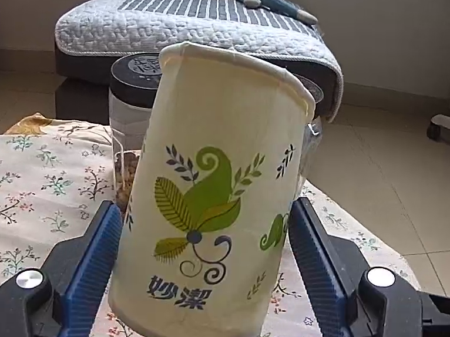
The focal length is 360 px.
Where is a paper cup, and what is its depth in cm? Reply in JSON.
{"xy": [214, 187], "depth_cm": 8.6}
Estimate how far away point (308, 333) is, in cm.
29.4
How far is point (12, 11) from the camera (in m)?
1.200
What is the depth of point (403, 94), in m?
1.338
